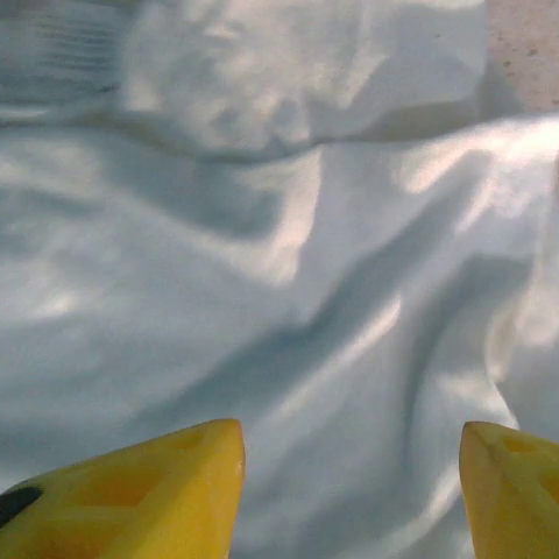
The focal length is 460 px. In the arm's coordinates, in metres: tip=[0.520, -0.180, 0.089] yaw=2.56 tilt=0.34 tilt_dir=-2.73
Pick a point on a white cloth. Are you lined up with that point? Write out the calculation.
White cloth: at (198, 250)
Spot straight below the gripper: (313, 334)
Offset right in the picture ≈ -0.039 m
Offset up in the picture ≈ 0.032 m
Picture right, in the arm's axes = (cos(yaw), sin(yaw)) = (cos(2.56), sin(2.56)) = (-0.836, 0.549)
Picture up, in the arm's axes = (-sin(yaw), cos(yaw)) = (-0.549, -0.836)
Move = offset right × picture right + offset up × picture up = -0.039 × (-0.836, 0.549) + 0.032 × (-0.549, -0.836) = (0.015, -0.048) m
Goal = tip + move = (0.520, -0.180) + (0.015, -0.048) = (0.535, -0.228) m
Distance to move = √(0.015² + (-0.048)²) = 0.050 m
Lined up (within 0.02 m)? 0.050 ≥ 0.02, so no
